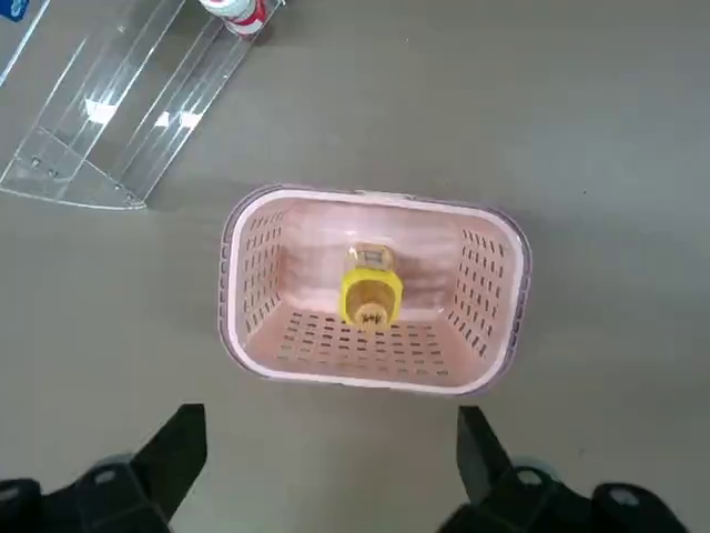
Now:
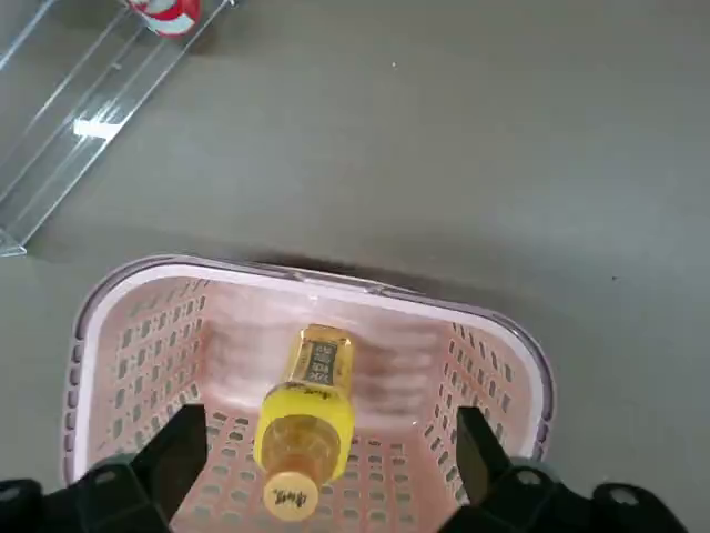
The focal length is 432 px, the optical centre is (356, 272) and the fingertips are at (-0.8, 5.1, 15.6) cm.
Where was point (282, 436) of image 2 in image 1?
[360, 289]
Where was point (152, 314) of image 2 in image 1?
[257, 232]
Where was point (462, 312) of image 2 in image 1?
[469, 208]
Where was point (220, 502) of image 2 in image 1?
[312, 356]
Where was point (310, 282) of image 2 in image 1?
[366, 194]
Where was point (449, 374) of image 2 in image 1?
[463, 270]
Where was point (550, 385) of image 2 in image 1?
[528, 251]
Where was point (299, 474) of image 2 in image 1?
[375, 304]
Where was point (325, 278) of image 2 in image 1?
[376, 191]
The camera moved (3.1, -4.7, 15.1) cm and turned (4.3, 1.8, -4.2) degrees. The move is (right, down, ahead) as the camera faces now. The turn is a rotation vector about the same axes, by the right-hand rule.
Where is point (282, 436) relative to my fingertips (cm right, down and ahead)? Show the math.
Match in image 1: (360, 289)
Lens distortion: small
Without the rotation = (360, 289) rotated by (-4.3, -1.8, 4.2) degrees = (344, 321)
Shift in y = 321 - 436 = -115 px
Pixels from centre = 321 - 272 = 49 px
Depth = (focal length · move down - pixels from centre · move ahead) / shift = (432 · (-4.7) - 49 · 15.1) / (-115) = (-2030.4 - 739.9) / (-115) = -2770.3 / (-115) = 24.1 cm
Right of the camera = (x - centre x) · depth / focal length = (282 - 356) · 24.1 / 432 = -4.1 cm
Down from the camera = (y - centre y) · depth / focal length = (436 - 272) · 24.1 / 432 = 9.1 cm
From the fingertips = (right, down, depth) - fingertips = (-4.1, 9.1, 24.1) - (-0.8, 5.1, 15.6) = (-3.3, 4.0, 8.5) cm
Between the fingers? no
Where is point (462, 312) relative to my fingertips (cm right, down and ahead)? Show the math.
Match in image 1: (469, 208)
Lens distortion: small
Without the rotation = (469, 208) rotated by (-4.3, -1.8, 4.2) degrees = (457, 249)
Shift in y = 249 - 312 = -63 px
Pixels from centre = 249 - 272 = -23 px
Depth = (focal length · move down - pixels from centre · move ahead) / shift = (432 · (-4.7) - (-23) · 15.1) / (-63) = (-2030.4 - (-347.3)) / (-63) = -1683.1 / (-63) = 26.7 cm
Right of the camera = (x - centre x) · depth / focal length = (462 - 356) · 26.7 / 432 = 6.6 cm
Down from the camera = (y - centre y) · depth / focal length = (312 - 272) · 26.7 / 432 = 2.5 cm
From the fingertips = (right, down, depth) - fingertips = (6.6, 2.5, 26.7) - (-0.8, 5.1, 15.6) = (7.4, -2.6, 11.1) cm
Between the fingers? no
